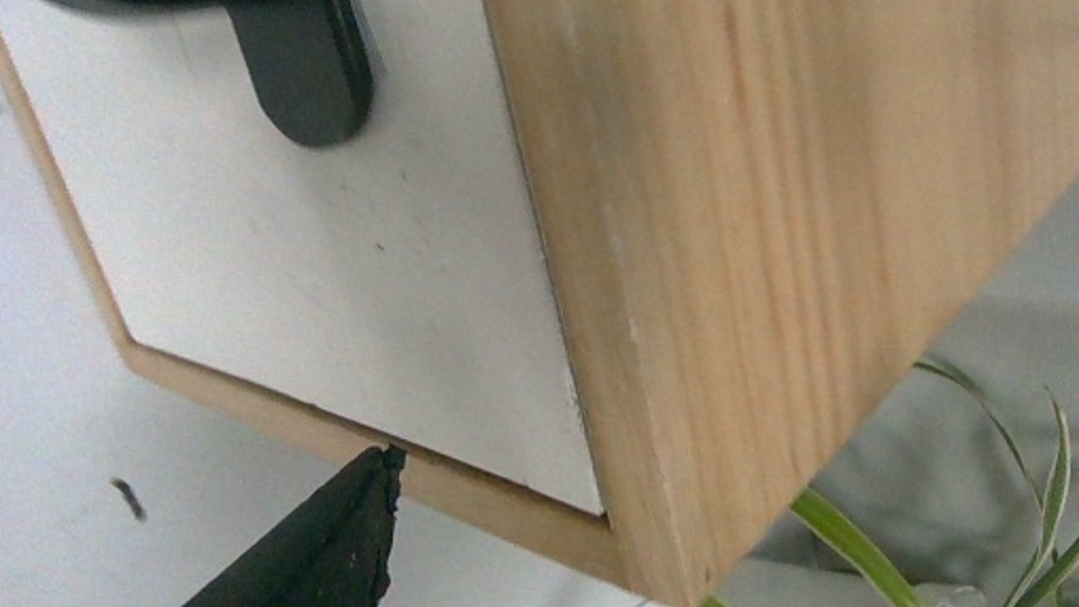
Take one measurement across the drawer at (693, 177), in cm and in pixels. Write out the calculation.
Actual size ~ 27.5 cm
Edge pixels: (47, 177), (1073, 177)
Apparent size = 1073 - 47 = 1026 px
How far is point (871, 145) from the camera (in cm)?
13.8
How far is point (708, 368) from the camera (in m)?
0.107
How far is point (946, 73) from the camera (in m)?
0.160
